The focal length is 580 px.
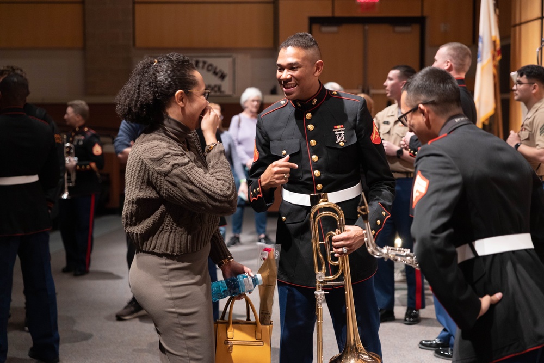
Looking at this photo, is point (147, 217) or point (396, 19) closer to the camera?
point (147, 217)

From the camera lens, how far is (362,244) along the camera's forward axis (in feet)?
7.29

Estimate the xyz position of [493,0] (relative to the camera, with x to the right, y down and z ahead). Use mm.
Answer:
(2405, -1970, 6273)

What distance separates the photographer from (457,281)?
1.55 meters

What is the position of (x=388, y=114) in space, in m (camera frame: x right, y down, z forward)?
(0.86, -0.50, 4.29)

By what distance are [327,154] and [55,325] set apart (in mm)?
2130

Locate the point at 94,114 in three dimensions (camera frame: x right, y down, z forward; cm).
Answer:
(-314, -118, 1019)

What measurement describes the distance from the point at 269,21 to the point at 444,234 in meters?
9.35

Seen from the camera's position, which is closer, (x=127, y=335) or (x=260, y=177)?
(x=260, y=177)

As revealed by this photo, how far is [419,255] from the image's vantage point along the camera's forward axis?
5.11ft

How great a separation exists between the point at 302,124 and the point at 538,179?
950mm

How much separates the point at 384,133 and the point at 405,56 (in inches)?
234

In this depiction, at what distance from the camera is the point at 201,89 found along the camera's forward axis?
199cm

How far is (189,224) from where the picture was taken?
1.93 meters

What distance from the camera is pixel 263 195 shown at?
2.34m

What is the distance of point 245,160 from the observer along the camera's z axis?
6469 millimetres

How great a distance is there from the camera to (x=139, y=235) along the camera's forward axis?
1912mm

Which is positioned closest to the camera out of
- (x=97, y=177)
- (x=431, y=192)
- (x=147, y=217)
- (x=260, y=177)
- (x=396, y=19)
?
(x=431, y=192)

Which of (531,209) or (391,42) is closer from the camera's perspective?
(531,209)

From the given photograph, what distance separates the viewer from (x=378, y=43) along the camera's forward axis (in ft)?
31.9

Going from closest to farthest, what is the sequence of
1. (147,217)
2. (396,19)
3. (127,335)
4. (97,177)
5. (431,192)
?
(431,192), (147,217), (127,335), (97,177), (396,19)

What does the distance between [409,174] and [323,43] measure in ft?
19.5

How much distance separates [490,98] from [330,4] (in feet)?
13.9
